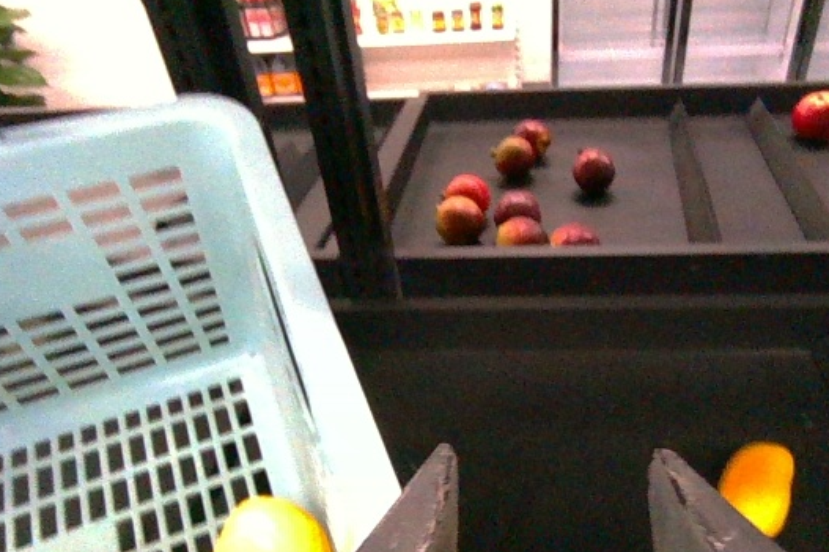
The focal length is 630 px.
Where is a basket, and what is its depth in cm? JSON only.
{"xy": [175, 376], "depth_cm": 42.4}
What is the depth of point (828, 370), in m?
0.739
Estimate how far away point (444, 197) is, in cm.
104.7
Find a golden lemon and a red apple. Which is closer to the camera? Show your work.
Golden lemon: pixel (755, 483), depth ~ 57.7 cm
Red apple: pixel (818, 114), depth ~ 119.7 cm
Comparison: 57.7 < 119.7
Closer: golden lemon
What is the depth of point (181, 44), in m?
0.638
